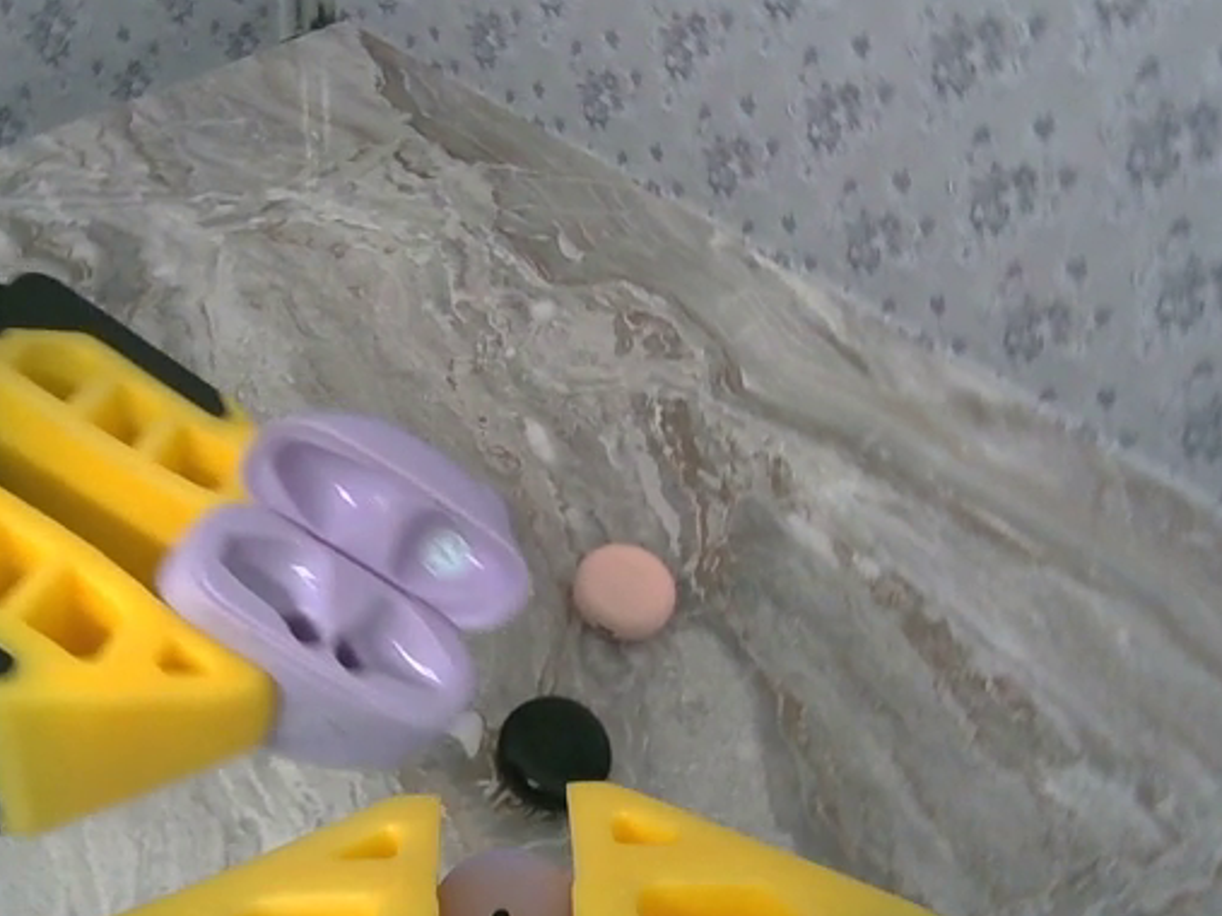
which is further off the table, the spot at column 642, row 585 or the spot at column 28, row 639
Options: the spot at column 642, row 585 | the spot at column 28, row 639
the spot at column 28, row 639
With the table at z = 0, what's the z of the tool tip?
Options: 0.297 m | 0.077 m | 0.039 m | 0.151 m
0.297 m
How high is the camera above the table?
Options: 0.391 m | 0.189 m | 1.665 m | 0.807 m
0.391 m
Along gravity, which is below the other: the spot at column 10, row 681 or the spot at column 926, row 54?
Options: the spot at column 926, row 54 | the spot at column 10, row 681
the spot at column 926, row 54
